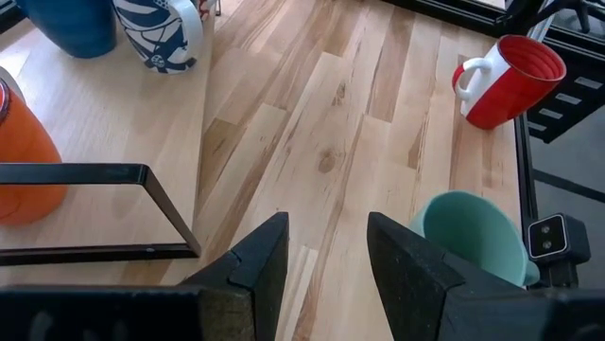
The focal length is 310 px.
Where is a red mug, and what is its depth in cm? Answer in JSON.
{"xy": [501, 80], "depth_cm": 38.1}
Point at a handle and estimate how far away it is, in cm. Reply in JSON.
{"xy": [475, 62], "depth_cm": 38.7}
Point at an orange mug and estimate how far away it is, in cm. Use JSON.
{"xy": [28, 200], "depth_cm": 23.2}
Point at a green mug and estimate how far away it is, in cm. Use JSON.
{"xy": [460, 222], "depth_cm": 28.8}
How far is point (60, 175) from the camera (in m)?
0.138
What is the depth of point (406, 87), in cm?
47.4
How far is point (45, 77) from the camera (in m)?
0.329
